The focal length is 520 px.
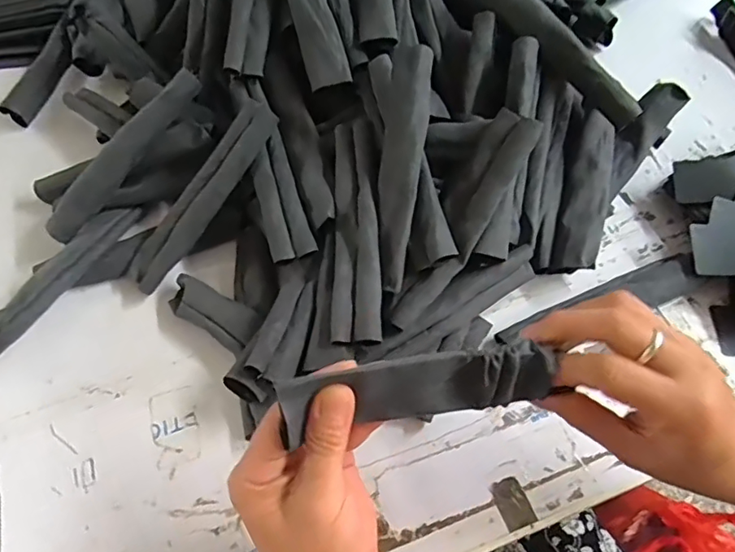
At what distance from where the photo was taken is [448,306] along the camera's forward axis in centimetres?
39.9

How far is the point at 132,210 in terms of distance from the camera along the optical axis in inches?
19.25

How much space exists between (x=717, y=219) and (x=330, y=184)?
32.5cm

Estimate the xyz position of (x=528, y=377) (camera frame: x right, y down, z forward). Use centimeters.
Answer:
(8.8, 5.6, 28.8)

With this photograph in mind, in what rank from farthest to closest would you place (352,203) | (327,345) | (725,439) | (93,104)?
(93,104), (352,203), (327,345), (725,439)

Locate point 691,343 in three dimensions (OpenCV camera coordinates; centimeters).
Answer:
(17.4, 3.7, 28.2)

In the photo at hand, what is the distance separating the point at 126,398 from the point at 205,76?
11.89 inches

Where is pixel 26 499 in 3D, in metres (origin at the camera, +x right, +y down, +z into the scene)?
(-0.244, 0.160, 0.376)

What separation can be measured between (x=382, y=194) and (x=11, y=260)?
1.179ft

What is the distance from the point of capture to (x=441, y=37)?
0.48 meters

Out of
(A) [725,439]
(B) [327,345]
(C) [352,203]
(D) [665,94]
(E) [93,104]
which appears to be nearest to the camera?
(A) [725,439]

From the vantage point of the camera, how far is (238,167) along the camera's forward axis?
443 mm

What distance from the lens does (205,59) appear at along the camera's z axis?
497mm

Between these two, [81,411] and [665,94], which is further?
[665,94]

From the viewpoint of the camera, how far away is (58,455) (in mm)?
391

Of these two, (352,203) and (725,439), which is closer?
(725,439)

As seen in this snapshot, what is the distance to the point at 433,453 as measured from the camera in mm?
384

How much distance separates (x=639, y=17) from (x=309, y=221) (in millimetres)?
548

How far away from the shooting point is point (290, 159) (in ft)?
1.49

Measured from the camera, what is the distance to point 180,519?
1.199 feet

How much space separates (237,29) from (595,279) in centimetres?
38.3

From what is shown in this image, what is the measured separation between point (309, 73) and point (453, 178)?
16.0cm
